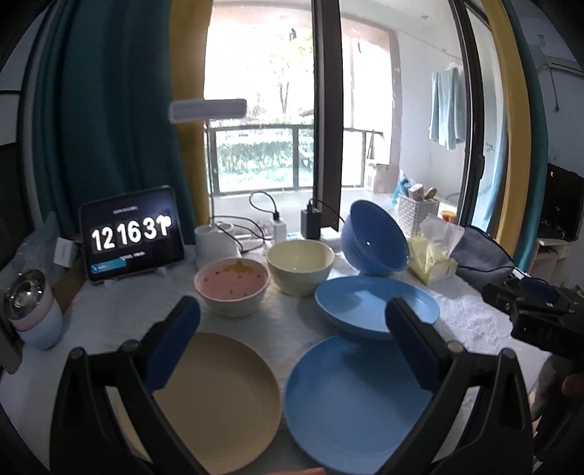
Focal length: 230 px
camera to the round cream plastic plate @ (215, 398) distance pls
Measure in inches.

8 inches

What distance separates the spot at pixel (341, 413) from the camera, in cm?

18 centimeters

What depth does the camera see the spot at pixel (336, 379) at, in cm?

22 centimeters

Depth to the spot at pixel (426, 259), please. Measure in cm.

39 centimeters

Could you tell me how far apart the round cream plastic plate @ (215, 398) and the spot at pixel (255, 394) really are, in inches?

2 inches

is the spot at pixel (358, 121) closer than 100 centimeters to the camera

nope

